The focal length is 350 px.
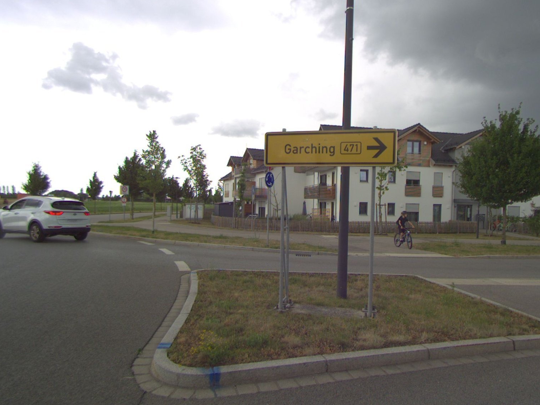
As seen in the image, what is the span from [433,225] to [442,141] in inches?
463

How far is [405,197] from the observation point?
3261 cm

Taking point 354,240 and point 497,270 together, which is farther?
point 354,240

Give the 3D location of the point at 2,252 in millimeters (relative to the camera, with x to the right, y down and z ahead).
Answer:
(-7045, 1276, 9453)

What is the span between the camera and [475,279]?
7.52 metres

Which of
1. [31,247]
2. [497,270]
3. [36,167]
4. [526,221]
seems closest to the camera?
[497,270]

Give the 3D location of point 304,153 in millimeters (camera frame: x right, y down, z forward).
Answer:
(469, -630, 4712)

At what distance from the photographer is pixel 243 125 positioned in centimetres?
470

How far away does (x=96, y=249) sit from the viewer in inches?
415

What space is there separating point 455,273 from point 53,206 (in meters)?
12.9

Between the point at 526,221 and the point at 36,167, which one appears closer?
the point at 526,221

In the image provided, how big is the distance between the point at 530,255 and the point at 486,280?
284 inches

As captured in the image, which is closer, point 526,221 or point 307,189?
point 526,221

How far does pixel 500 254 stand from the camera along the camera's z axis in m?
12.6

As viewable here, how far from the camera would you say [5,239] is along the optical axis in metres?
12.9

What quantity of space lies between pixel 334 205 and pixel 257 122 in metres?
29.5

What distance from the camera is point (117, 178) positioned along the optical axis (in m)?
35.4

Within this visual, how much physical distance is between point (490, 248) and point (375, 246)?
4.43 m

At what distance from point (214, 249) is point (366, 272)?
5487 millimetres

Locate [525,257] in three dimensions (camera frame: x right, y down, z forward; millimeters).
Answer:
(8866, 1828, 11947)

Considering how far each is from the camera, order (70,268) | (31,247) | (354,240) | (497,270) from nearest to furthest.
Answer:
(70,268) → (497,270) → (31,247) → (354,240)

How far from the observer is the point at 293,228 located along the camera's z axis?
22908mm

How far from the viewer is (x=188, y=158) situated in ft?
107
